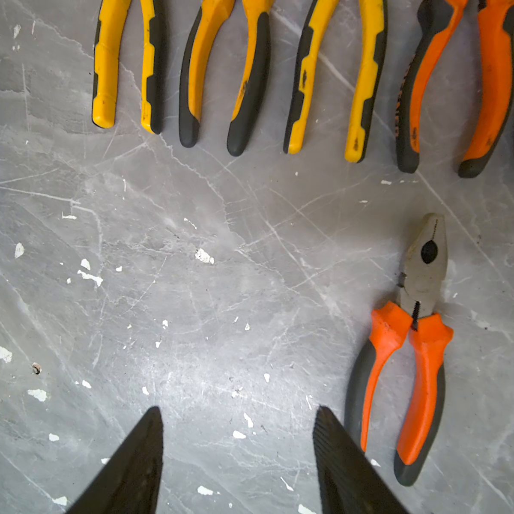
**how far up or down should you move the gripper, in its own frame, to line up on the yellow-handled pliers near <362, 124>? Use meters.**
Up 0.078 m.

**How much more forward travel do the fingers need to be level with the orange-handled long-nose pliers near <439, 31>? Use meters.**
0.135 m.

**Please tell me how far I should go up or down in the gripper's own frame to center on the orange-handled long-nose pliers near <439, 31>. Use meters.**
Up 0.122 m.

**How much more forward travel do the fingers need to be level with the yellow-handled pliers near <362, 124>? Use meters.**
0.128 m.

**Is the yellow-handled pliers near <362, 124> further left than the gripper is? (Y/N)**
N.

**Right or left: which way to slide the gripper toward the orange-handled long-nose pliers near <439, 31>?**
Right.

